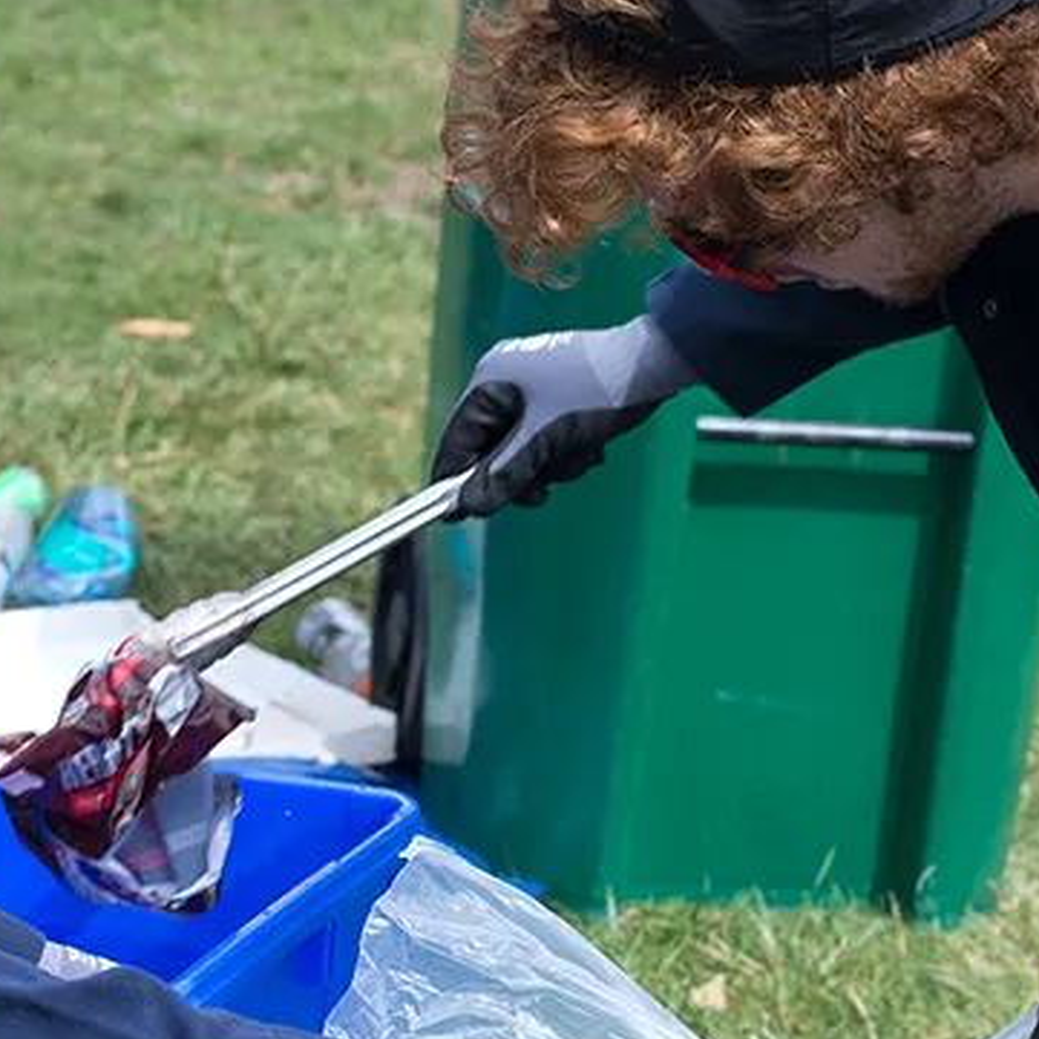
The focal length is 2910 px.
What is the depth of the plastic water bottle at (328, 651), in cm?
380.9
